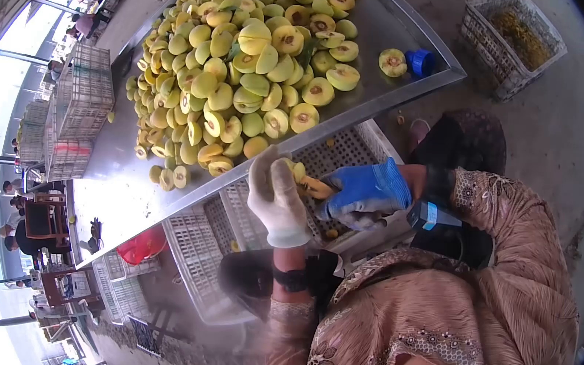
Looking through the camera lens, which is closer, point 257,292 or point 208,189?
point 257,292

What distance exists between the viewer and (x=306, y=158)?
0.857 meters

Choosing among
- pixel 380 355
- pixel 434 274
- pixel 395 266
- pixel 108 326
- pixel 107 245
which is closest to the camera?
pixel 380 355

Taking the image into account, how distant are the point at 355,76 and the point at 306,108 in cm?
11.7

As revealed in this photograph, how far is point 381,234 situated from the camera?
73.1cm

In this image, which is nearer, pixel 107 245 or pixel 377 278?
pixel 377 278

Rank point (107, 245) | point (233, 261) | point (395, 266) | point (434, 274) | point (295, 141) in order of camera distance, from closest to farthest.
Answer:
point (434, 274), point (395, 266), point (295, 141), point (233, 261), point (107, 245)

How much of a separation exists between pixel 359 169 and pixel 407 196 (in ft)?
0.228

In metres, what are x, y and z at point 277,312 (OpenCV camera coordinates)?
(-0.021, 0.201, 0.309)

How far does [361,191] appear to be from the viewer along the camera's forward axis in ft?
0.836

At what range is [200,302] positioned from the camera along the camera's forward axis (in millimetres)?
710

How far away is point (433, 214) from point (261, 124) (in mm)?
365

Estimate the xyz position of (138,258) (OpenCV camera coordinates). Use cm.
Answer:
(-72.6, 35.6, 84.7)

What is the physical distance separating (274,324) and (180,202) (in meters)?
0.376

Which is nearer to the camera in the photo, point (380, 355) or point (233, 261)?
point (380, 355)

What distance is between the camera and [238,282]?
43.7 centimetres

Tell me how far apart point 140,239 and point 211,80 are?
786 millimetres

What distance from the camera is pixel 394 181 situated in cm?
24.3

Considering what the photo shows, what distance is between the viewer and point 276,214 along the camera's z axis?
0.899 feet

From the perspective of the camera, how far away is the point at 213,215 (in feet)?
3.279

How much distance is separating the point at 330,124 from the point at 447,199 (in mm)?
234

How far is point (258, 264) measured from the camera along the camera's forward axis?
440 mm

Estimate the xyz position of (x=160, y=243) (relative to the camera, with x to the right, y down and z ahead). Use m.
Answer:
(-0.622, 0.287, 0.916)
